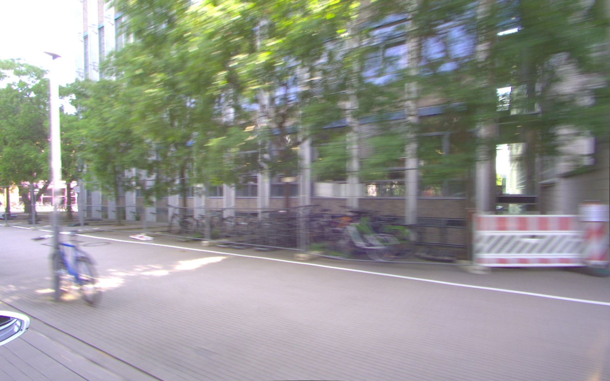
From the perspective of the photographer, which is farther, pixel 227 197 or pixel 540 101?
pixel 227 197

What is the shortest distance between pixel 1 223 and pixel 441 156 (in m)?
21.8

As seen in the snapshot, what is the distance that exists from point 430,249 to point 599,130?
16.1 ft

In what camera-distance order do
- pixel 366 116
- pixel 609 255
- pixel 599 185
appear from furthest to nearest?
pixel 599 185 > pixel 609 255 > pixel 366 116

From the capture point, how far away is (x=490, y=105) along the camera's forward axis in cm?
462

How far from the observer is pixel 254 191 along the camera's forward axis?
18.6m

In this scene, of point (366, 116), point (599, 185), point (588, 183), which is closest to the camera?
point (366, 116)

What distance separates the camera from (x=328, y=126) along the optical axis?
580 centimetres

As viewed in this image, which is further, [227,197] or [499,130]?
[227,197]

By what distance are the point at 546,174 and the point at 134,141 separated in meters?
17.6

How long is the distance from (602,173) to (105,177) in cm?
1344

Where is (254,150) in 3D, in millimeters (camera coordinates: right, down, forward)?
(-1082, -936, 6609)

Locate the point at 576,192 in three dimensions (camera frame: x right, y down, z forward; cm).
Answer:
(744, -11, 857)

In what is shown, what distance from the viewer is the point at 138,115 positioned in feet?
20.6

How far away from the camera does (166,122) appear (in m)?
6.30

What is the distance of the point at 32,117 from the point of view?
15.0 m

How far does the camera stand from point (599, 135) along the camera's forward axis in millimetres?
4698

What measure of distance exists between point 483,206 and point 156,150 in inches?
464

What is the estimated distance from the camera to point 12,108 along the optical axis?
50.2 ft

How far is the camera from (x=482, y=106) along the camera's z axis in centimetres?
457

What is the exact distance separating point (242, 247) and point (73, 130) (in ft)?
43.2

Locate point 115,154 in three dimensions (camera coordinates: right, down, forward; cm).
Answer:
(-639, -134, 1050)

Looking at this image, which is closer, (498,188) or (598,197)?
(598,197)
